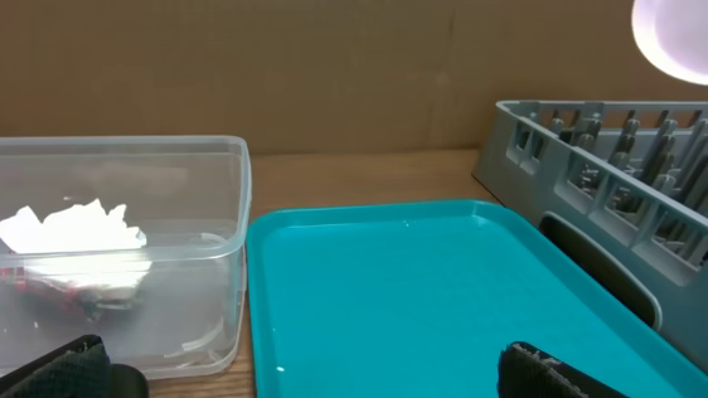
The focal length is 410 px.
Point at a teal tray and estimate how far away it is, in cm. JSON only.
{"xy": [398, 289], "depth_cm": 36.2}
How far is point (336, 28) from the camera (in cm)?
54.1
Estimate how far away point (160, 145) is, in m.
0.37
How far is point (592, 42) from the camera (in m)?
0.61
